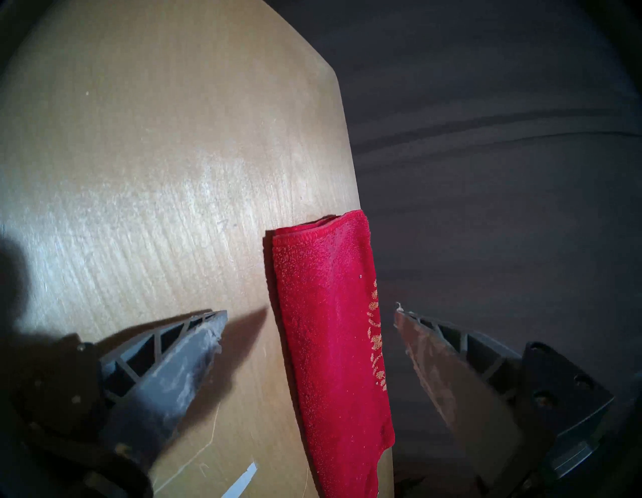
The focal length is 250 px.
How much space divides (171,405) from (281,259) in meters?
0.107

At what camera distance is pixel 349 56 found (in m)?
0.826

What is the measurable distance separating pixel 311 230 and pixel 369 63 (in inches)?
36.74

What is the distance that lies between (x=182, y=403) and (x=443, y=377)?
8.8cm

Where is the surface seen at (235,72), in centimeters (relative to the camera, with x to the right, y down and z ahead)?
(-5.7, -12.3, 15.7)

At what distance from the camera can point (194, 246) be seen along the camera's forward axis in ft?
0.394

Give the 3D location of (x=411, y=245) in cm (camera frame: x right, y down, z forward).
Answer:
(36.1, -0.9, 91.0)

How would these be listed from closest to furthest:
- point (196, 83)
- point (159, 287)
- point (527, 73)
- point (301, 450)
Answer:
point (159, 287)
point (196, 83)
point (301, 450)
point (527, 73)

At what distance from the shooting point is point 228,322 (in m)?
0.136

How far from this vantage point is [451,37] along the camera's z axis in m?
0.676

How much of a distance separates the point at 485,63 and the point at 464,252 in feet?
2.129

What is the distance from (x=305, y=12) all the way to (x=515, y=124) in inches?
35.57

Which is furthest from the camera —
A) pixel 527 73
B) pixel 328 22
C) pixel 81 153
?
pixel 328 22

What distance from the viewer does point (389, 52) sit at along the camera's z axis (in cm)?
77.1

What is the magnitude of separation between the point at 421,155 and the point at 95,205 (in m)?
0.911

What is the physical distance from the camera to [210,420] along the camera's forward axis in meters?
0.114

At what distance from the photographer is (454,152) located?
770 mm

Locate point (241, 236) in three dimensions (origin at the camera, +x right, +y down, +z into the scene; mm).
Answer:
(-47, -7, 152)

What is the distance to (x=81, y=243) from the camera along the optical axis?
0.074 m

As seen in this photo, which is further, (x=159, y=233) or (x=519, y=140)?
(x=519, y=140)

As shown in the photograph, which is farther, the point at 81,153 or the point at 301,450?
the point at 301,450

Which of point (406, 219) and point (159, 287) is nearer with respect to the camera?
point (159, 287)

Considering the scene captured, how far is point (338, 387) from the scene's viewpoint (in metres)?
0.197
